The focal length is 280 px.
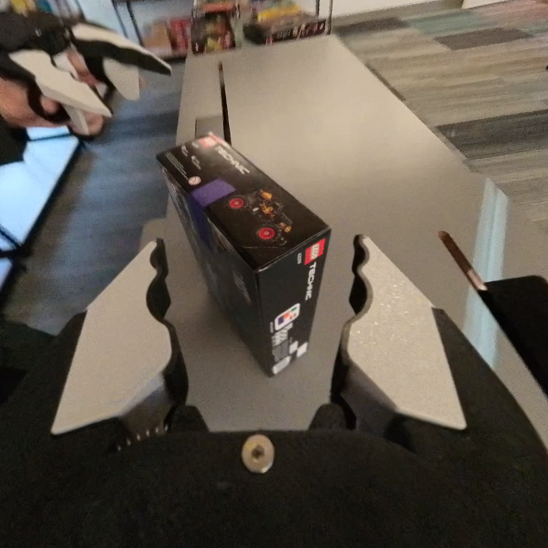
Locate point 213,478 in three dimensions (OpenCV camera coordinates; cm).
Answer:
(-1.0, 3.4, 4.9)

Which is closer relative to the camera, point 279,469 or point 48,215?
point 279,469

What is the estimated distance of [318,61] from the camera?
46.52 inches

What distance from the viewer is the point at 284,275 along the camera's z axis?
21.7 cm

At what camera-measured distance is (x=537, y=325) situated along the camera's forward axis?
43.1 centimetres

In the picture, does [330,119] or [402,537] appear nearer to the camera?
[402,537]

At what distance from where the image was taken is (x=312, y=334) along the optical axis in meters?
0.439

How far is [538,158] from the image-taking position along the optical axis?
181.3 cm

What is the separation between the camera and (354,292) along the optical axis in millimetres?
108

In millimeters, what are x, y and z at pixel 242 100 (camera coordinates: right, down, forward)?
(-123, -660, 1016)

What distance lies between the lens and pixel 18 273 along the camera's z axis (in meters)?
1.499

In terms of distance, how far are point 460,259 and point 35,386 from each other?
1.913 ft

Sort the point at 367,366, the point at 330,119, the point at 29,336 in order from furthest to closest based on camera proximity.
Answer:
the point at 330,119
the point at 29,336
the point at 367,366

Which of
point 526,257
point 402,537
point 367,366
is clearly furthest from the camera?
point 526,257

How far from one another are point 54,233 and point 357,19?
14.870 ft

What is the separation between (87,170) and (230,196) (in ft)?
7.937

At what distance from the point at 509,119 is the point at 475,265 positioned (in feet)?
7.909

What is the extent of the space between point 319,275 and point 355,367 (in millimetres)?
183

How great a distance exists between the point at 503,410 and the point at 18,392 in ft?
0.355

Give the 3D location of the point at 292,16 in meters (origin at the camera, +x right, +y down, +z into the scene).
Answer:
(0.102, -1.473, 1.520)

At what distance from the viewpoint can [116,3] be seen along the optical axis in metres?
2.853

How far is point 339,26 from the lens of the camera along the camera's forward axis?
3.653 m
